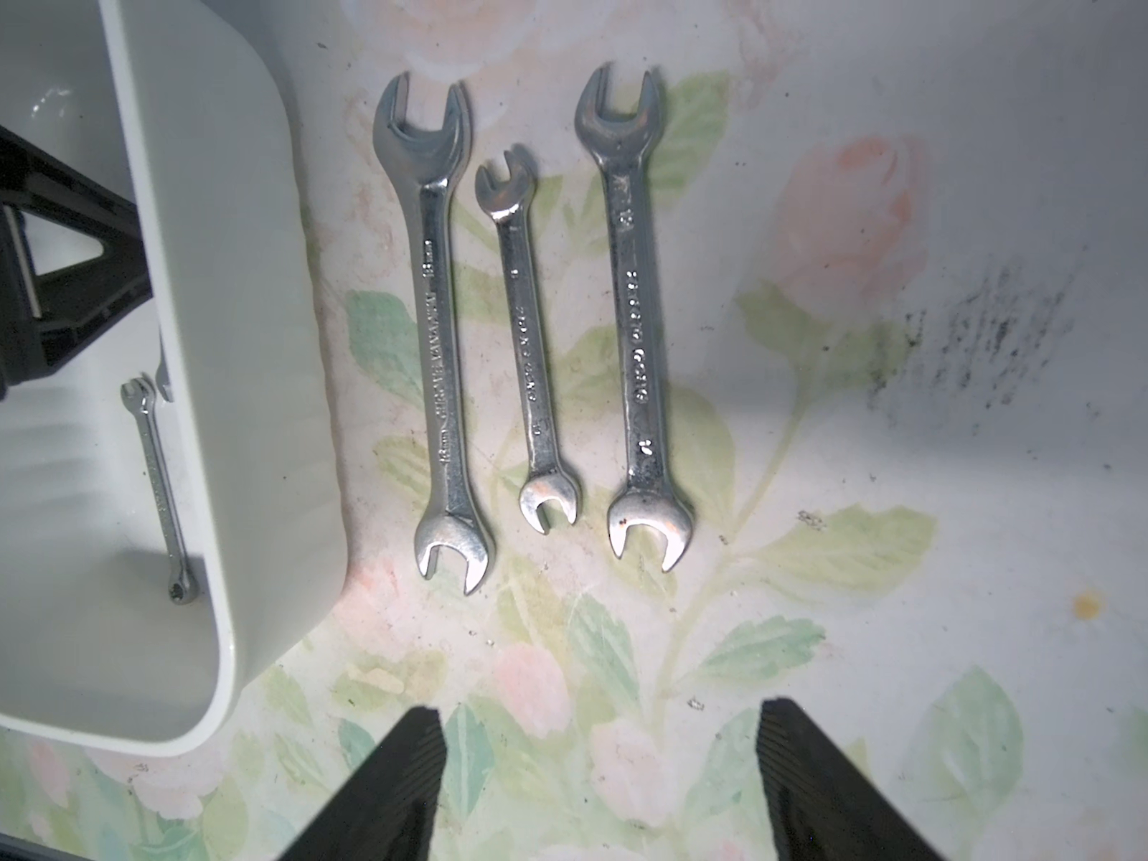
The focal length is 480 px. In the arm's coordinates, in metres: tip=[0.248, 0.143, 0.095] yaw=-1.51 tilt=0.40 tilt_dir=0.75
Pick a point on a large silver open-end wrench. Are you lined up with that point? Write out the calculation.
Large silver open-end wrench: at (616, 138)
Where the gripper would land: (646, 551)
Error right in the picture: about -0.012 m
Error up in the picture: about 0.130 m
Picture right, in the arm's axes = (cos(yaw), sin(yaw)) = (cos(-1.51), sin(-1.51)) = (0.061, -0.998)
Picture up, in the arm's axes = (-sin(yaw), cos(yaw)) = (0.998, 0.061)
Move = error right * picture right + error up * picture up = -0.012 * (0.061, -0.998) + 0.130 * (0.998, 0.061) = (0.129, 0.020) m
Target = tip + move = (0.248, 0.143) + (0.129, 0.020) = (0.377, 0.163) m
Length of the move = sqrt(0.129^2 + 0.020^2) = 0.131 m
Lined up (within 0.02 m)? 0.131 >= 0.02, so no
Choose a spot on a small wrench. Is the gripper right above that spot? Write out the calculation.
Small wrench: at (549, 486)
Where the gripper would land: (646, 551)
Error right in the picture: about -0.035 m
Error up in the picture: about 0.022 m
Picture right, in the arm's axes = (cos(yaw), sin(yaw)) = (cos(-1.51), sin(-1.51)) = (0.061, -0.998)
Picture up, in the arm's axes = (-sin(yaw), cos(yaw)) = (0.998, 0.061)
Move = error right * picture right + error up * picture up = -0.035 * (0.061, -0.998) + 0.022 * (0.998, 0.061) = (0.020, 0.036) m
Target = tip + move = (0.248, 0.143) + (0.020, 0.036) = (0.268, 0.179) m
Length of the move = sqrt(0.020^2 + 0.036^2) = 0.041 m
Lined up (within 0.02 m)? 0.041 >= 0.02, so no
